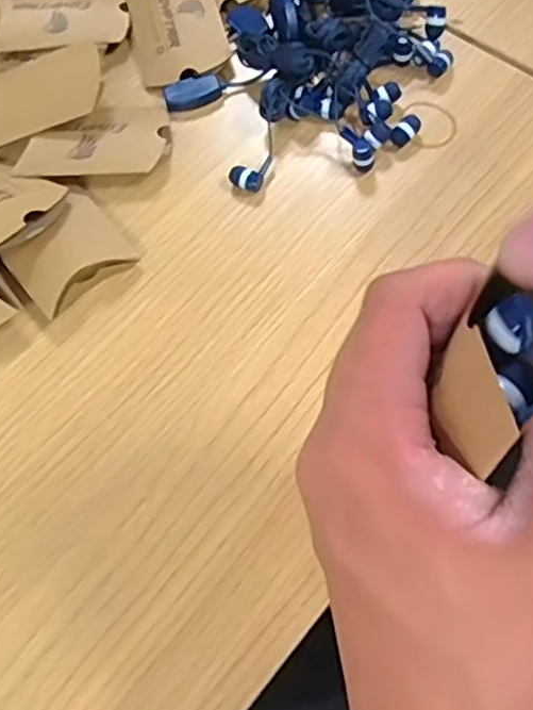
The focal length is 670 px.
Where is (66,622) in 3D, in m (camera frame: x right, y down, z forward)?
(-0.086, 0.114, 0.309)

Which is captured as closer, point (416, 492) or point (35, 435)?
point (416, 492)

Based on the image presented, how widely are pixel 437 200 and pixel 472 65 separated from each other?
0.100m

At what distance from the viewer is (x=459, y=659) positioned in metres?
0.156

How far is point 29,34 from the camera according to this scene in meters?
0.416

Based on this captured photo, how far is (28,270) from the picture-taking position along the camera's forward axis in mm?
362

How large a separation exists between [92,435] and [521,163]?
27.0cm

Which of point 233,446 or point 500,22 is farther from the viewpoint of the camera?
point 500,22

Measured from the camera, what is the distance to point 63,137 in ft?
1.266

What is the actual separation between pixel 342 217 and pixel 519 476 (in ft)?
0.741

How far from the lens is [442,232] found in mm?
350

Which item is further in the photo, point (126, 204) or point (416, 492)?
point (126, 204)

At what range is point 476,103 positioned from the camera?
375mm

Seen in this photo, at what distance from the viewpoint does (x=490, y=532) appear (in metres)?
0.154

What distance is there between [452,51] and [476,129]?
0.198 ft

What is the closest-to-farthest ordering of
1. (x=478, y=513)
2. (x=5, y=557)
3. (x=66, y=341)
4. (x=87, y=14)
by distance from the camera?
(x=478, y=513) → (x=5, y=557) → (x=66, y=341) → (x=87, y=14)

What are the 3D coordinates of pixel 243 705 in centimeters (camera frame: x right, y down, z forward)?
(-0.9, 14.4, 29.6)

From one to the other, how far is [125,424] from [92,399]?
0.023m

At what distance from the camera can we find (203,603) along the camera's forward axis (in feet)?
1.007

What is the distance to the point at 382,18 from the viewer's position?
38.1 centimetres

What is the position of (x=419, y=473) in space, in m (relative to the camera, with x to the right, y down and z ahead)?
(0.036, 0.027, 0.158)

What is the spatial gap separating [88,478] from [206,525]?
2.42 inches

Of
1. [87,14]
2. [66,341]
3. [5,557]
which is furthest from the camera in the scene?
[87,14]
